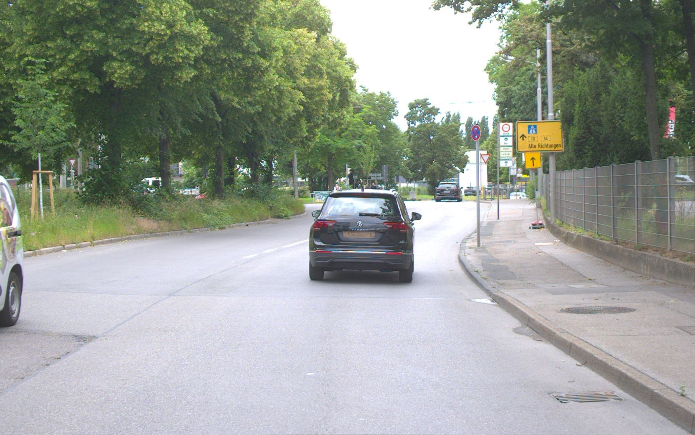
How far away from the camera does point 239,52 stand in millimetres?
41544

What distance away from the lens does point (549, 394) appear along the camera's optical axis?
970 cm

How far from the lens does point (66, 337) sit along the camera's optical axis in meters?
13.3

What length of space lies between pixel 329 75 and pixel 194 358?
159ft

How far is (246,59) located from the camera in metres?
42.0

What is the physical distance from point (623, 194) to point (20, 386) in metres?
16.9

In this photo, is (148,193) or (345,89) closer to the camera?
(148,193)

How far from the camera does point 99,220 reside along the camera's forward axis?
1374 inches

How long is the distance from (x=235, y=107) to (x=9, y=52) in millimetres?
18713

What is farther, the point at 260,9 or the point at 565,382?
the point at 260,9

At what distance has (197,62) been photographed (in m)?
38.7

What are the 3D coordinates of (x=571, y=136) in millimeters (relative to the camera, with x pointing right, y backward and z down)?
(7247, -39723, -2423)

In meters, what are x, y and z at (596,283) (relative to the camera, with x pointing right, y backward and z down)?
(3.98, -19.64, 1.11)

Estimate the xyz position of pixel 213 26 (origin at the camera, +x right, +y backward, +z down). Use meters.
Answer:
(-4.13, -38.94, -5.80)

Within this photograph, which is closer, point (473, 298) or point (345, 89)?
point (473, 298)

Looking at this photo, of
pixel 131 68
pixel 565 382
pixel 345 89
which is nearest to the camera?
pixel 565 382

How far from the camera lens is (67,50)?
39088mm

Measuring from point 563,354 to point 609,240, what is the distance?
14089 millimetres

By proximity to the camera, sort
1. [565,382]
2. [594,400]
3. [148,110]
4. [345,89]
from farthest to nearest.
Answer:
1. [345,89]
2. [148,110]
3. [565,382]
4. [594,400]

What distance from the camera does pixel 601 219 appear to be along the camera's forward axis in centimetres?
2814

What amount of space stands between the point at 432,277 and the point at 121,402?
46.7 ft

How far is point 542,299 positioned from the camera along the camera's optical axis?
1665 cm

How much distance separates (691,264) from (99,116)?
3042 cm
